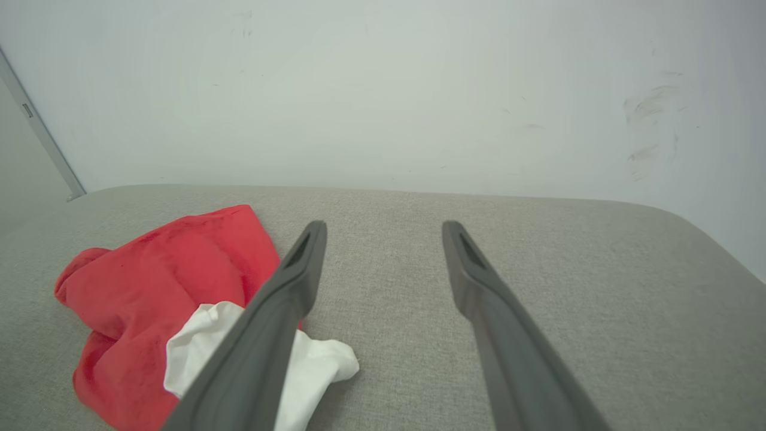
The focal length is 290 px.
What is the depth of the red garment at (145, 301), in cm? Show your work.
Physical size ≈ 23.0 cm
Edge pixels: (77, 396), (210, 213)
Size in the image = √((210 − 77)² + (396 − 213)²) = 226 px
Depth = focal length × physical size / size in the image = 290 × 23.0 / 226 = 29.5 cm
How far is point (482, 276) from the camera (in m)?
0.079
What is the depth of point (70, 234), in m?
0.417
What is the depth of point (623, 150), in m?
0.535
